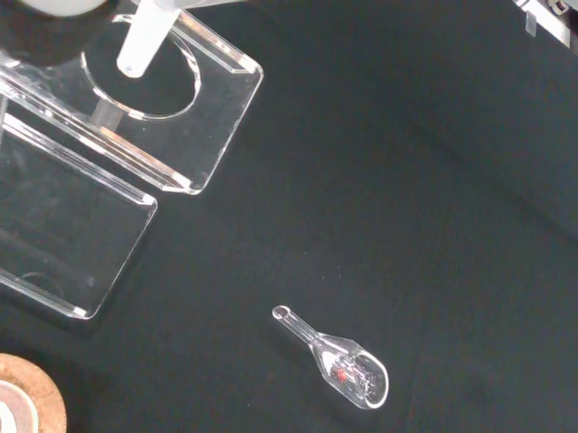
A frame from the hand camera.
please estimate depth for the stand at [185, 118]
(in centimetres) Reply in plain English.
Looking through the camera, the stand at [185, 118] is about 22.1 cm away.
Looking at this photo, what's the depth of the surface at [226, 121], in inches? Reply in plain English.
The camera is separated from the surface at [226, 121] by 9.1 in.
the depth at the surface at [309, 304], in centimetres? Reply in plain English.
In camera coordinates, the surface at [309, 304] has a depth of 43.2 cm.
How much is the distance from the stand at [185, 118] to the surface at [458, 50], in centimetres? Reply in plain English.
In the real scene, the stand at [185, 118] and the surface at [458, 50] are separated by 52.9 cm, point to point.
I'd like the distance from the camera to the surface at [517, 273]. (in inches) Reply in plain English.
The surface at [517, 273] appears at a camera distance of 22.5 in.
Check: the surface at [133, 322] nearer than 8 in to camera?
no
